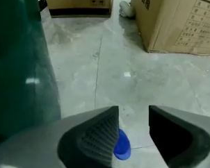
1. For point (138, 19) and point (64, 79), whose distance to the camera is larger?
Point (138, 19).
2. For point (197, 80) and point (140, 42), whose distance to the camera is larger?
Point (140, 42).
3. Give the depth of point (142, 54) relative to the camera. A rough figure will do.
About 0.46 m.
4. Q: distance between point (138, 19) and point (200, 84)? A rough figure will do.
About 0.50 m.
